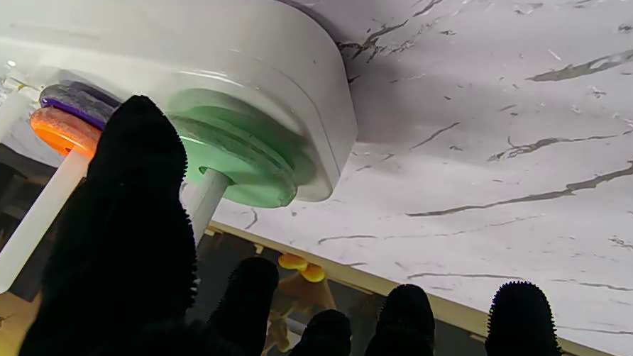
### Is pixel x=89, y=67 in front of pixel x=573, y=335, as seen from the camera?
yes

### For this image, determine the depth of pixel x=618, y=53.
approximately 0.096 m

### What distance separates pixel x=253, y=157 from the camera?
approximately 0.121 m

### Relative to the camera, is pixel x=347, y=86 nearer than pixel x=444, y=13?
no

